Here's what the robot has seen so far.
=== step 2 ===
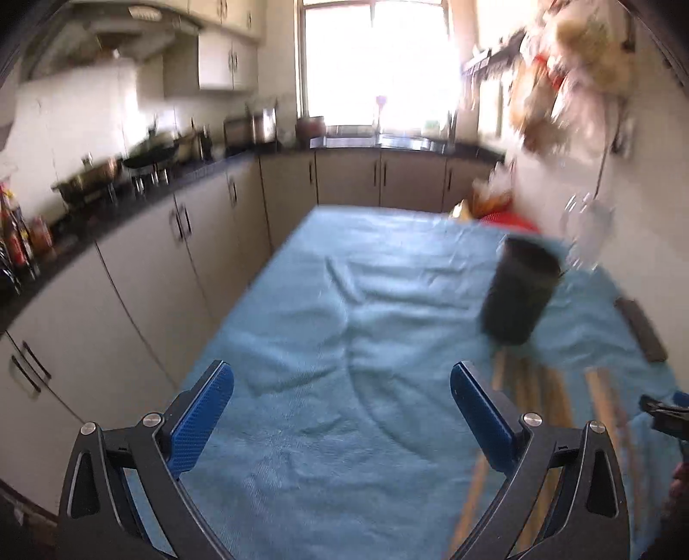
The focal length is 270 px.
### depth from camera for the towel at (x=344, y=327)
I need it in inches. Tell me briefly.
The depth of the towel at (x=344, y=327) is 11.1in.

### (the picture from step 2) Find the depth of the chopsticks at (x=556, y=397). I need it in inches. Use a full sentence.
As far as I can tell, the chopsticks at (x=556, y=397) are 7.3in from the camera.

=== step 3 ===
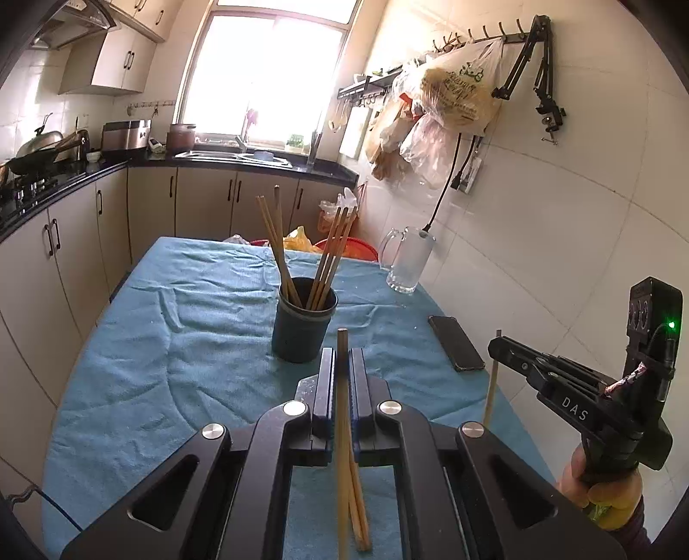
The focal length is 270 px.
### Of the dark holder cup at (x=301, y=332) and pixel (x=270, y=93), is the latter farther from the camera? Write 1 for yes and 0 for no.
1

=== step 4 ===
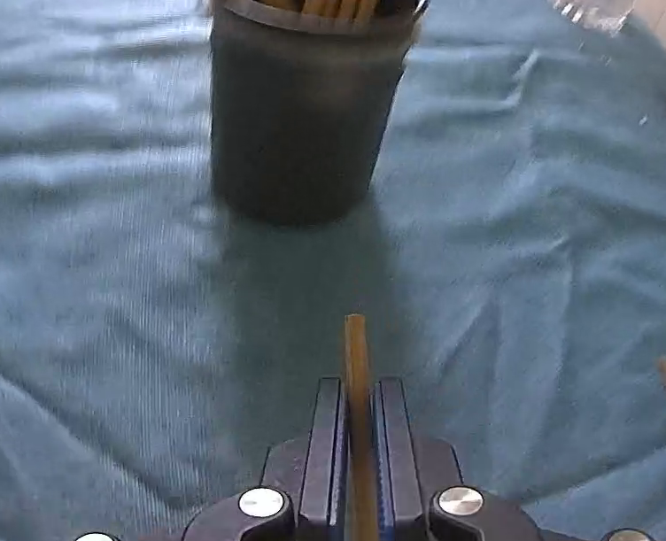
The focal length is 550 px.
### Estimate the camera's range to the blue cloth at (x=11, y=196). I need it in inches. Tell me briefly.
The blue cloth at (x=11, y=196) is at a depth of 8.8in.

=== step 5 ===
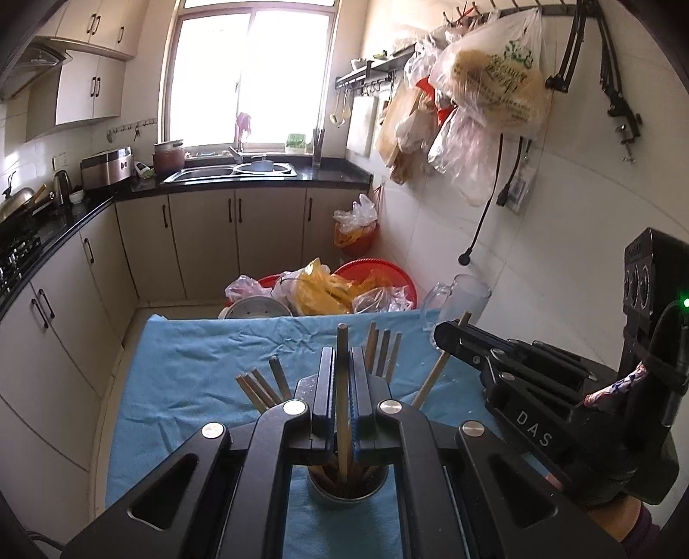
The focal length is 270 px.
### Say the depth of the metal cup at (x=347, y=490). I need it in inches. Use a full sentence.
Along the camera's viewing axis, the metal cup at (x=347, y=490) is 8.4in out.

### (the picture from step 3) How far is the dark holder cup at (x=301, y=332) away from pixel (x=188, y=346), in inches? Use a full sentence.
Taking depth into account, the dark holder cup at (x=301, y=332) and pixel (x=188, y=346) are 6.7in apart.

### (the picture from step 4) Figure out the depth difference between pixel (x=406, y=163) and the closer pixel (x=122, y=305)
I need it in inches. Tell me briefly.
Relative to pixel (x=122, y=305), pixel (x=406, y=163) is further back by 2.7in.

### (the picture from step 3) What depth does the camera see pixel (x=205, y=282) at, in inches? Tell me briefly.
The distance between the lens and pixel (x=205, y=282) is 18.2in.

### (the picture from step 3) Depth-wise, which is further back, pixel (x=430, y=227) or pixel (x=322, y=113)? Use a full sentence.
Of the pair pixel (x=430, y=227) and pixel (x=322, y=113), the one farther out is pixel (x=322, y=113).

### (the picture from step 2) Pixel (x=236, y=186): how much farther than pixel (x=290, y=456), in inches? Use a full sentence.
Relative to the camera, pixel (x=236, y=186) is deeper than pixel (x=290, y=456) by 42.4in.

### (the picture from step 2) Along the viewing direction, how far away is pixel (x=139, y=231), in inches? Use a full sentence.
The distance from the camera to pixel (x=139, y=231) comes out to 26.4in.

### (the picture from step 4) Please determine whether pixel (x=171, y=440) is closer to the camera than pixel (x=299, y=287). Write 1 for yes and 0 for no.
1

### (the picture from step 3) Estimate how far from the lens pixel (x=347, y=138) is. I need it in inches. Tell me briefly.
The estimated depth of pixel (x=347, y=138) from the camera is 64.2in.

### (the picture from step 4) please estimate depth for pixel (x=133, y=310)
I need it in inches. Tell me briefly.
The camera is separated from pixel (x=133, y=310) by 7.9in.

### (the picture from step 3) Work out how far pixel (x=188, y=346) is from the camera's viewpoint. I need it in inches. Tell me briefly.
The estimated depth of pixel (x=188, y=346) from the camera is 12.9in.

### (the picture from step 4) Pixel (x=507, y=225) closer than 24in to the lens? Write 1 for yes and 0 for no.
1

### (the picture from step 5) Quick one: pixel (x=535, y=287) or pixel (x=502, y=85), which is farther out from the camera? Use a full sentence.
Comparing pixel (x=502, y=85) with pixel (x=535, y=287), the object at greater depth is pixel (x=535, y=287).

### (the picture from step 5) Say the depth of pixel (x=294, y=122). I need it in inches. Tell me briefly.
Pixel (x=294, y=122) has a depth from the camera of 62.0in.

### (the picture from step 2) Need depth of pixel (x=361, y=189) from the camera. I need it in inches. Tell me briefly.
Pixel (x=361, y=189) appears at a camera distance of 56.9in.

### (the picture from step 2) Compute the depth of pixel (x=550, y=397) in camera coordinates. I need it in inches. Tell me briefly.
Pixel (x=550, y=397) appears at a camera distance of 7.4in.

